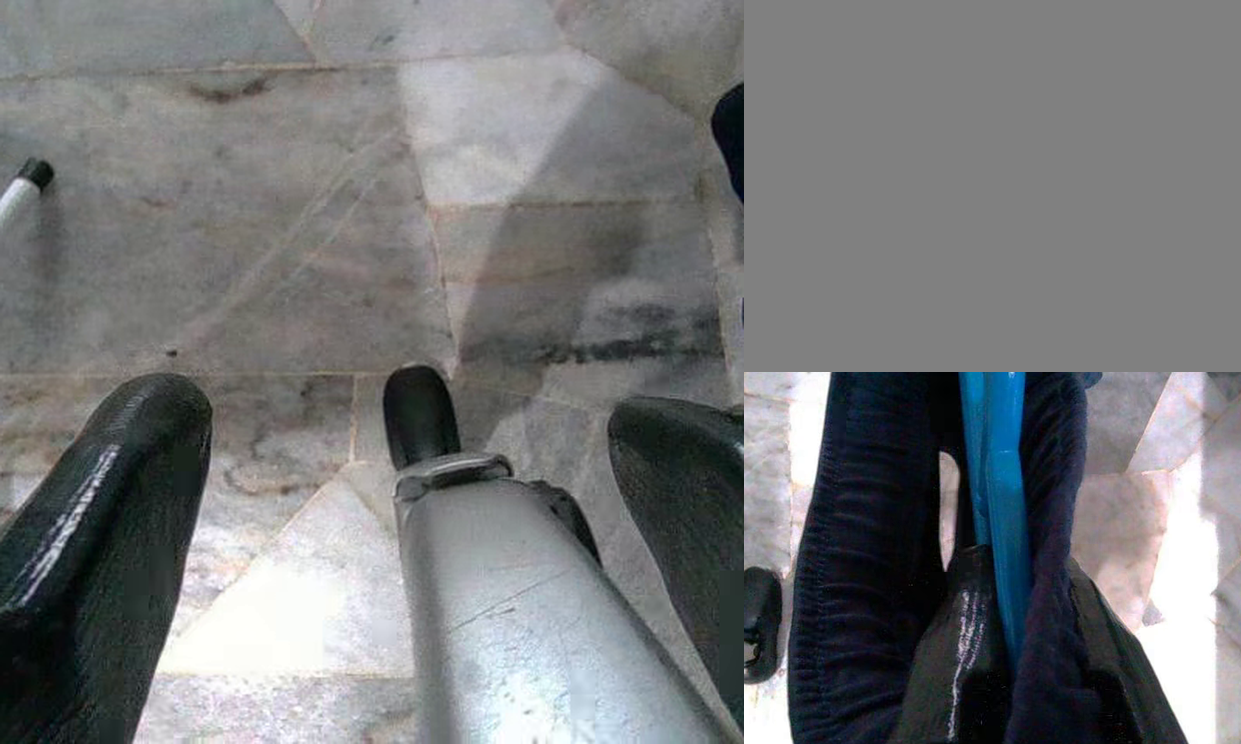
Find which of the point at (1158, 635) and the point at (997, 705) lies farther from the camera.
The point at (1158, 635).

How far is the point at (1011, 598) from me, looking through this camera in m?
0.07 m.

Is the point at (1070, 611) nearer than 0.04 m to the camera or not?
No.

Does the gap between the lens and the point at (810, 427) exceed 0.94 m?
No.

